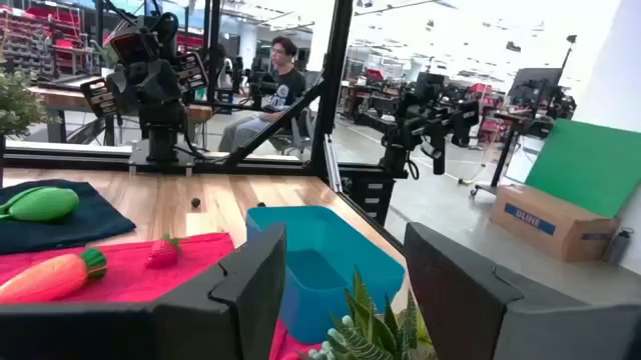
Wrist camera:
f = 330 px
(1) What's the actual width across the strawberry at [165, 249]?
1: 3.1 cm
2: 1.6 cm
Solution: 1
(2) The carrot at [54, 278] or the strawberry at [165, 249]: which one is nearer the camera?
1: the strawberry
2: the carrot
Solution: 2
